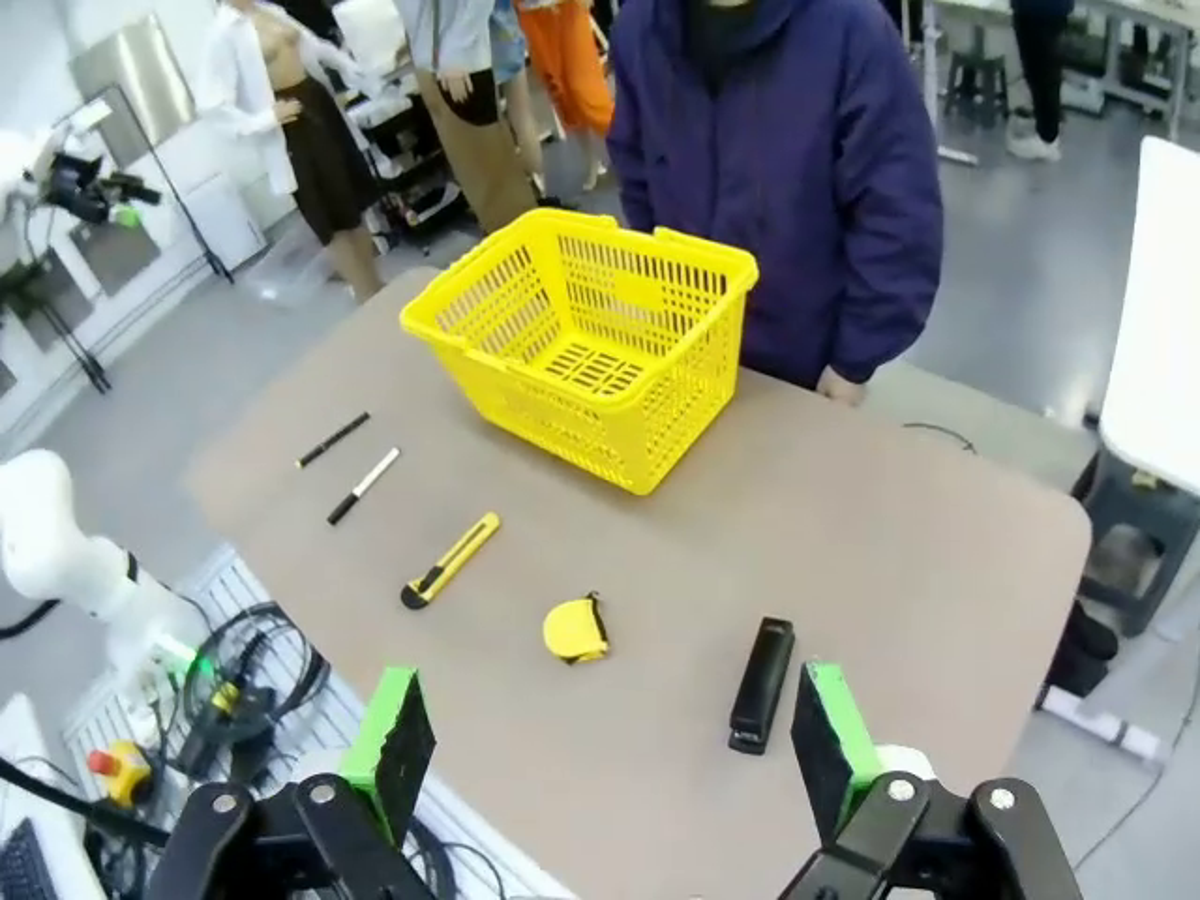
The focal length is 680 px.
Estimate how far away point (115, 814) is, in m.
0.507
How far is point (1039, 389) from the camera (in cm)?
183.6
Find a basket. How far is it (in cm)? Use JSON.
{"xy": [589, 336], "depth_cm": 94.1}
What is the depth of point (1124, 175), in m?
2.503
